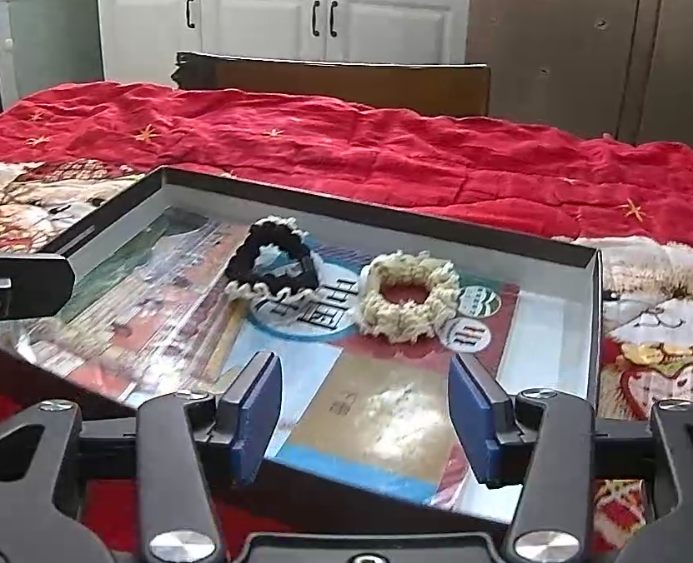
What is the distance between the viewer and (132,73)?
2.09 metres

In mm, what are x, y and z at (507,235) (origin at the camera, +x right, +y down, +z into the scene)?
(101, -28, 383)

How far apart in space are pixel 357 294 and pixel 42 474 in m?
0.32

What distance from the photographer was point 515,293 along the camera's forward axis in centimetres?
37.8

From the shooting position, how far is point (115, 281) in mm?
383

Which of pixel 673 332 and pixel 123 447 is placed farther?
pixel 673 332

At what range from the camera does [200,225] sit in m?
0.44

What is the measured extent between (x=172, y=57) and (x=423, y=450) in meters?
2.03

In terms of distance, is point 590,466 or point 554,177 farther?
point 554,177

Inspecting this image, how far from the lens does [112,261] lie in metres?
0.40

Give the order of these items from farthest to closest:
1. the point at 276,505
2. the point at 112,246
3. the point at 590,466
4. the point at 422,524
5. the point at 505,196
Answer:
the point at 505,196 → the point at 112,246 → the point at 276,505 → the point at 422,524 → the point at 590,466

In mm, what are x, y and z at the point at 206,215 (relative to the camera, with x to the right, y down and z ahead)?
(-103, -48, 449)

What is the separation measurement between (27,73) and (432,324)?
2120mm

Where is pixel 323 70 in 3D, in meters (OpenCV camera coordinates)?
(-0.035, -0.304, 0.862)

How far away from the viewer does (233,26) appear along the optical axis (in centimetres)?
187.3

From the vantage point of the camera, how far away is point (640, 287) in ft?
1.28

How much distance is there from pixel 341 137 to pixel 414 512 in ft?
1.46

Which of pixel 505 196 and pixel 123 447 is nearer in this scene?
pixel 123 447

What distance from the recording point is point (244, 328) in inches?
13.86

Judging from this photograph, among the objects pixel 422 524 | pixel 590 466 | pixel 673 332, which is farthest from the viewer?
pixel 673 332

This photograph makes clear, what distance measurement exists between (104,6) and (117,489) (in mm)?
2194

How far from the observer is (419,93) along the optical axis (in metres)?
0.83

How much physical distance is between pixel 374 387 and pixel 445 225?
130 millimetres
